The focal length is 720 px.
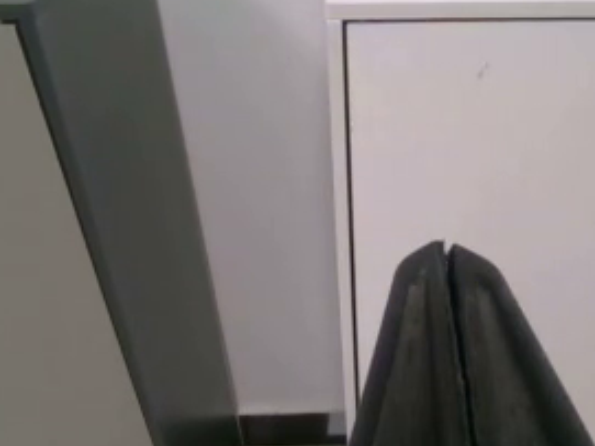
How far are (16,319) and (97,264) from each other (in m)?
0.100

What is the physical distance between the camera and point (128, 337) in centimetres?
66.6

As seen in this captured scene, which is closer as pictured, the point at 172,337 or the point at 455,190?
the point at 455,190

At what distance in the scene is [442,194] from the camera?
590 mm

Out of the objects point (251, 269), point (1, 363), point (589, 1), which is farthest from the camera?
point (251, 269)

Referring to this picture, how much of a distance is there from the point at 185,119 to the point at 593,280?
49.1 centimetres

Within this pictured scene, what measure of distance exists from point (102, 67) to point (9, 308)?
0.218m

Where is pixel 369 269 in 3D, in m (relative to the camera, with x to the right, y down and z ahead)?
(0.065, 0.042, 0.650)

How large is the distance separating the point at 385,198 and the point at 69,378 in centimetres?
34.1

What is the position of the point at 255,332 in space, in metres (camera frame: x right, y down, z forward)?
(-0.059, 0.159, 1.043)

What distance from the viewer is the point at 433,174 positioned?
0.579m

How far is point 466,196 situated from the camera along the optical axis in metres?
0.590

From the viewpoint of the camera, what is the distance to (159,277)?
2.506 feet

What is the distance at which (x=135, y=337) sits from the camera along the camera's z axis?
2.217 feet

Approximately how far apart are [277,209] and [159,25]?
25.6 cm

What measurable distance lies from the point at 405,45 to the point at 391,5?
0.093ft

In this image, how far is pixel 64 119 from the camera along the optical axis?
1.799 ft

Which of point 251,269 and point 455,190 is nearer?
point 455,190

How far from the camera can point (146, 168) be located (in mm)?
732

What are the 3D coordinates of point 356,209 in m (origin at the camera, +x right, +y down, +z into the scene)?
(0.050, -0.010, 0.609)

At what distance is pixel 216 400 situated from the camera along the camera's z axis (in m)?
0.985

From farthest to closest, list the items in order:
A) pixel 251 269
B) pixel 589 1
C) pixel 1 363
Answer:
pixel 251 269 > pixel 1 363 > pixel 589 1

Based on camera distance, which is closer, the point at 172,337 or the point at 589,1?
the point at 589,1
